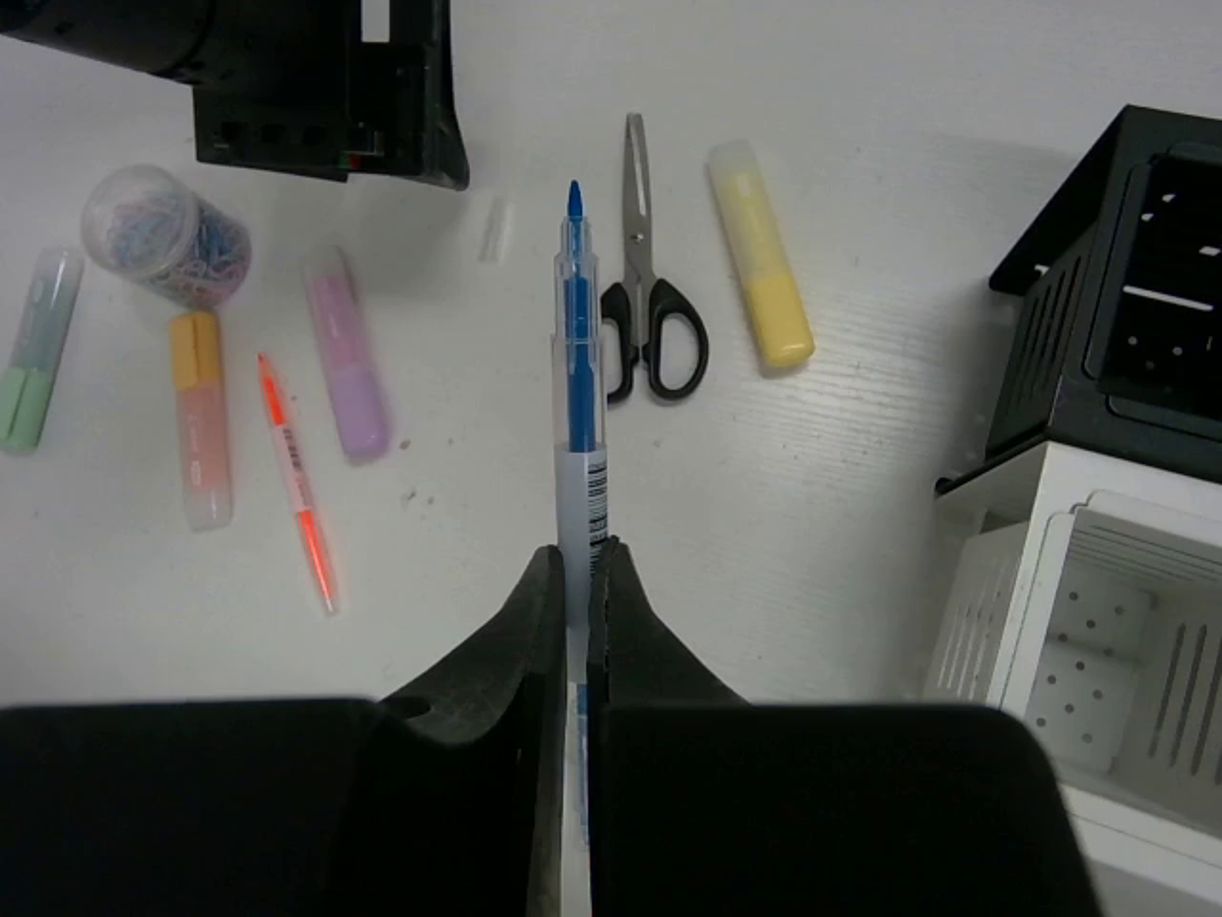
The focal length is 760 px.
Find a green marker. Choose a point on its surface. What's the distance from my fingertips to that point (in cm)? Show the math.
Where the fingertips would meet: pixel (587, 561), depth ~ 14.9 cm
Green marker: pixel (39, 325), depth ~ 42.0 cm
Forward = object depth - fingertip depth = 42.0 - 14.9 = 27.1 cm
Right of the fingertips ~ -31.9 cm
Down from the fingertips ~ -9.7 cm
Total distance = sqrt(forward**2 + right**2 + down**2) = sqrt(27.1**2 + (-31.9)**2 + (-9.7)**2) = 43.0 cm
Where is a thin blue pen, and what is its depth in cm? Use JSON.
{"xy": [573, 344], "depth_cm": 13.0}
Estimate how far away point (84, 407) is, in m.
0.420
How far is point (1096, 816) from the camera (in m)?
0.195
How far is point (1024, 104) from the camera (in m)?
0.363
